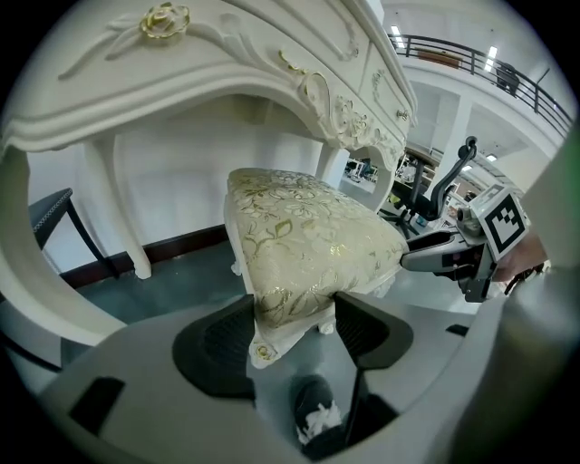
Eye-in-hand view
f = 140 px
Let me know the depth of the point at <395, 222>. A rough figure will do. 1.19m
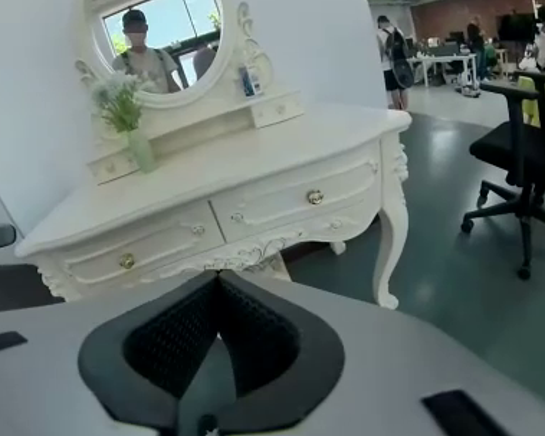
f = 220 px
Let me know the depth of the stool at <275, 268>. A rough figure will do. 0.63m
